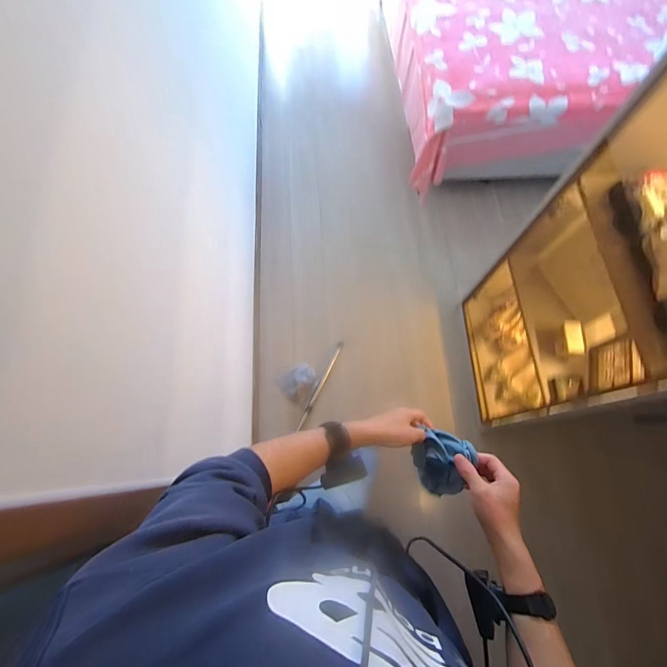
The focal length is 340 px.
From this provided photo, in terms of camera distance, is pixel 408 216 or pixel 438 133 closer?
pixel 438 133

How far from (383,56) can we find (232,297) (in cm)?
199.7

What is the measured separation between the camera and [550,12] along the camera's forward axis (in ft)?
5.11

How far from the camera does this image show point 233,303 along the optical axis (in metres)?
1.14

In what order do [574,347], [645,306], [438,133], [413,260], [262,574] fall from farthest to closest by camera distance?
1. [413,260]
2. [438,133]
3. [574,347]
4. [645,306]
5. [262,574]

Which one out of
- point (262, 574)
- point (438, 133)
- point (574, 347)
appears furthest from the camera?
point (438, 133)

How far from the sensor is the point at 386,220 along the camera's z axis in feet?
5.53

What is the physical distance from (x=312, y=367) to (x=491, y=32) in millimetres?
1649

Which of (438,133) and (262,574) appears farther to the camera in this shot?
(438,133)

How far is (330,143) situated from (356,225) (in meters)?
0.54

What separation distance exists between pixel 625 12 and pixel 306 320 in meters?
1.98

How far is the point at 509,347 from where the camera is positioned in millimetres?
1379

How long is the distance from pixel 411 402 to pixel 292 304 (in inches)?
26.38

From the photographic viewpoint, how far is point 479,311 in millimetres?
1514

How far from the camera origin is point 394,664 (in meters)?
0.22

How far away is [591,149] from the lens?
79.6 centimetres

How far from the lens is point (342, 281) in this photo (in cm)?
162.9

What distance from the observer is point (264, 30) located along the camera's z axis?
7.244 feet

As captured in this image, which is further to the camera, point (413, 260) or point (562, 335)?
point (413, 260)

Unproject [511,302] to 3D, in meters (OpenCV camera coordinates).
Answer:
(0.736, -0.127, 1.429)

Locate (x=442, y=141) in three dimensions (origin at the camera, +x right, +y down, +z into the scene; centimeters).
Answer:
(46.1, -81.1, 145.3)

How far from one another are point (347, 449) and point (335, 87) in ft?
7.38

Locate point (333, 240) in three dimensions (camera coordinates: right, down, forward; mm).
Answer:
(-1, -450, 1676)
